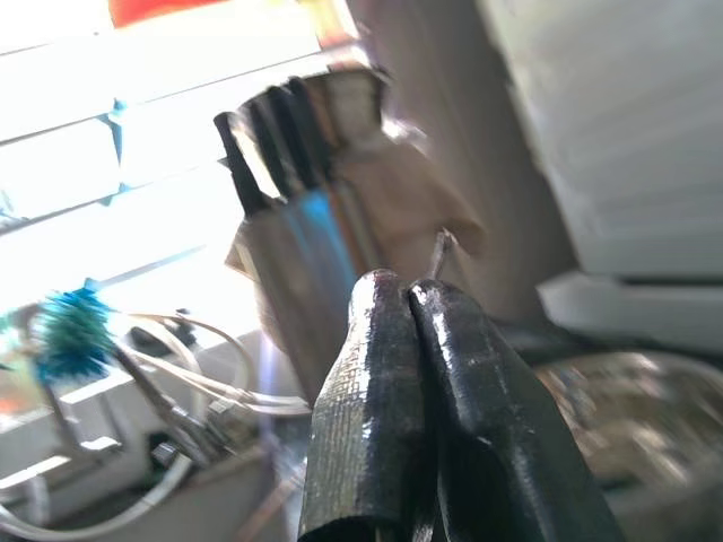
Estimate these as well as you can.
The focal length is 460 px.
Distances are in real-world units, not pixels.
The segment joining pixel (409,225) and pixel (341,262) has a length of 147 millimetres.
Pixel (318,227) appears at a camera distance of 373 millimetres.
A string stretched from pixel (406,306) to pixel (381,124) would measure 470 millimetres.
Measured from the camera, pixel (252,122) is 412 millimetres away.
